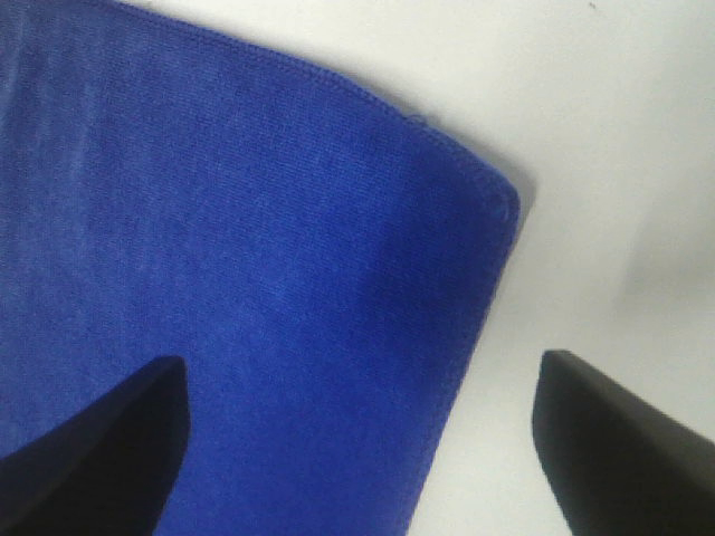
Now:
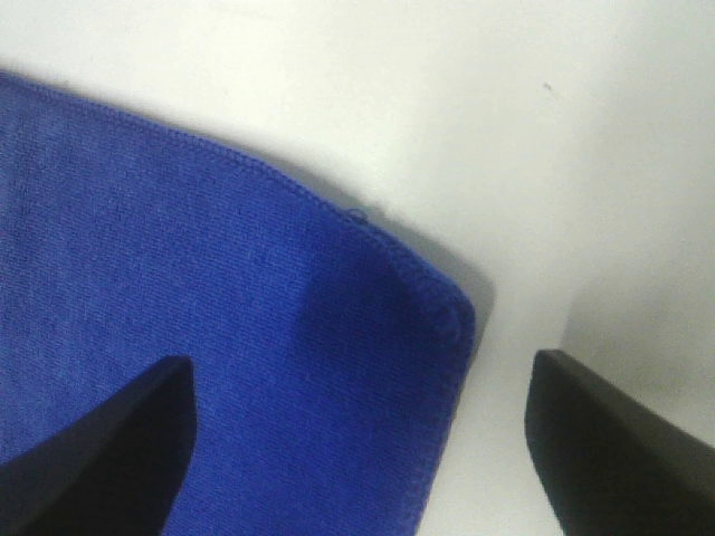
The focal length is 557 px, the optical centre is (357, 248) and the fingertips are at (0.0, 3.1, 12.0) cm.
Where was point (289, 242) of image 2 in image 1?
[354, 147]
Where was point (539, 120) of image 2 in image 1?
[583, 35]
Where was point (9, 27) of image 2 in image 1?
out of view
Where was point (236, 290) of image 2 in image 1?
[304, 191]
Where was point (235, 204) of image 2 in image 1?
[306, 114]
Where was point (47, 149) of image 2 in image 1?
[132, 64]
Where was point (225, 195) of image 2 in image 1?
[297, 106]
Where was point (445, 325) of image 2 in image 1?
[497, 209]
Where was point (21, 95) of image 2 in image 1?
[108, 14]
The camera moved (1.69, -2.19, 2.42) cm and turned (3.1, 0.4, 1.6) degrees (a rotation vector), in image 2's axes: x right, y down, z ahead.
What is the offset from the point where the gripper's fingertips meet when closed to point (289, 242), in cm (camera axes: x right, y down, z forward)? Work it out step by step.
Match in image 1: (354, 147)
Lens distortion: small
Corrected for the turn = (354, 147) rotated by (-3.1, -0.4, -1.6) degrees = (348, 178)
Shift in y = 178 - 242 = -64 px
Pixels from centre = 178 - 248 = -70 px
Depth = (focal length · move down - pixels from centre · move ahead) / shift = (557 · (-2.19) - (-70) · 2.42) / (-64) = (-1219.83 - (-169.4)) / (-64) = -1050.43 / (-64) = 16.4 cm
Right of the camera = (x - centre x) · depth / focal length = (289 - 357) · 16.4 / 557 = -2.0 cm
Down from the camera = (y - centre y) · depth / focal length = (242 - 248) · 16.4 / 557 = -0.2 cm
From the fingertips = (right, down, depth) - fingertips = (-2.0, -0.2, 16.4) - (0.0, 3.1, 12.0) = (-2.0, -3.3, 4.4) cm
Is that point where the fingertips would close? no
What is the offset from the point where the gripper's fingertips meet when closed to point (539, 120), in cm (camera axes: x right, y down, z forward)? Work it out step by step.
Match in image 1: (583, 35)
Lens distortion: small
Corrected for the turn = (583, 35) rotated by (-3.1, -0.4, -1.6) degrees = (569, 63)
Shift in y = 63 - 120 = -57 px
Pixels from centre = 63 - 248 = -185 px
Depth = (focal length · move down - pixels from centre · move ahead) / shift = (557 · (-2.19) - (-185) · 2.42) / (-57) = (-1219.83 - (-447.7)) / (-57) = -772.13 / (-57) = 13.5 cm
Right of the camera = (x - centre x) · depth / focal length = (539 - 357) · 13.5 / 557 = 4.4 cm
Down from the camera = (y - centre y) · depth / focal length = (120 - 248) · 13.5 / 557 = -3.1 cm
From the fingertips = (right, down, depth) - fingertips = (4.4, -3.1, 13.5) - (0.0, 3.1, 12.0) = (4.4, -6.2, 1.5) cm
Is that point where the fingertips would close? no
